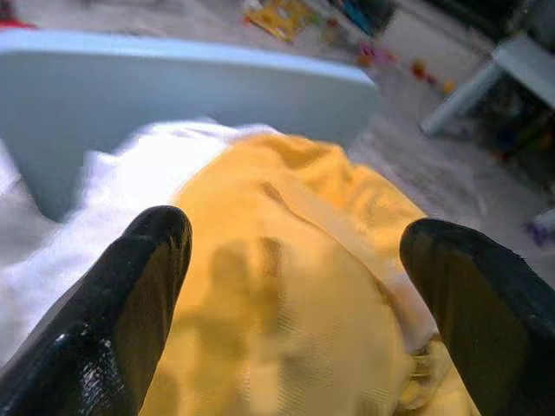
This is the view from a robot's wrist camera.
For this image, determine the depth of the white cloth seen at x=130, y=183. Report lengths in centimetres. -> Around 24.3 cm
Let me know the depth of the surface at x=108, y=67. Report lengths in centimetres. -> Around 28.0 cm
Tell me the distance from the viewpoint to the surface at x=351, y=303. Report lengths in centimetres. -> Around 16.7 cm
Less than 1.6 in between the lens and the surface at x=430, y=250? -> Nope
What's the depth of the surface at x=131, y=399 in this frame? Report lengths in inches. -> Around 2.6 in
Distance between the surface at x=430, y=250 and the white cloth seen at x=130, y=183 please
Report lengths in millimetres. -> Around 210 mm
